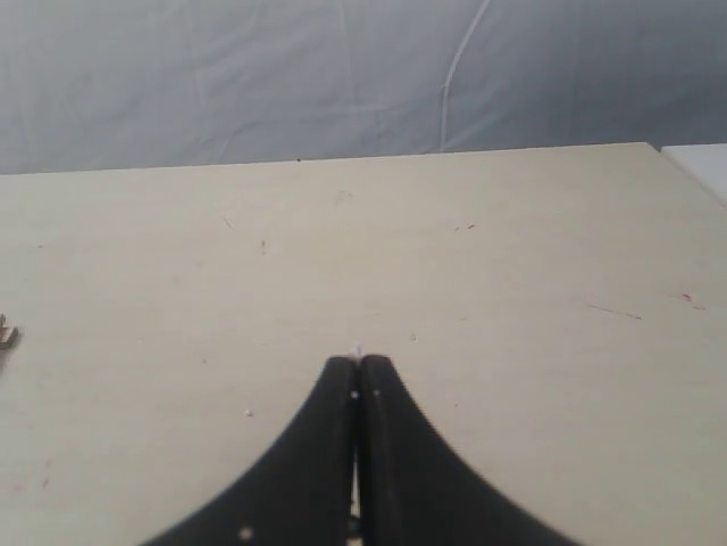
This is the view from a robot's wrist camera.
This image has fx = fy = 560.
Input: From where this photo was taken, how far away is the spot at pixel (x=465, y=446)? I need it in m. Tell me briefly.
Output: Somewhere near 0.330 m.
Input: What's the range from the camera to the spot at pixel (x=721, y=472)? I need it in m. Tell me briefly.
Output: Its depth is about 0.311 m.
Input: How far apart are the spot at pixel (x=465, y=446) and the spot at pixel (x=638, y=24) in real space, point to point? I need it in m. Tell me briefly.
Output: ~0.658 m
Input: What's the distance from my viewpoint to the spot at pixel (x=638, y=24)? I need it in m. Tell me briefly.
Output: 0.744 m.
